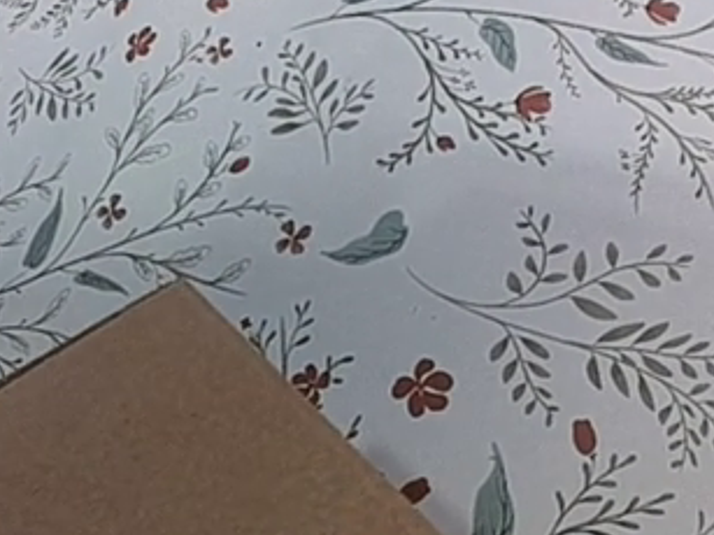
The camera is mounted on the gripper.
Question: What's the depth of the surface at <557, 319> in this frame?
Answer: Roughly 215 millimetres

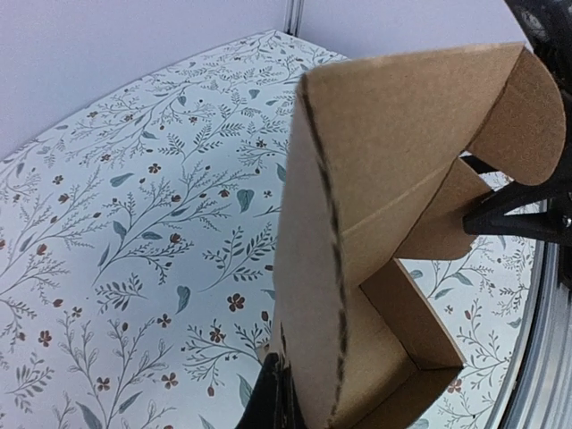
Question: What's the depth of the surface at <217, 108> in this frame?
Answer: Roughly 443 millimetres

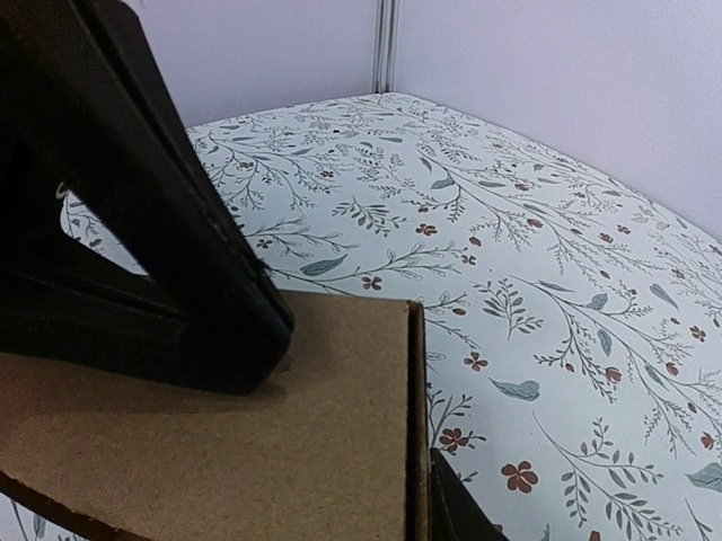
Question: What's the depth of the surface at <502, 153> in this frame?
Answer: Roughly 454 millimetres

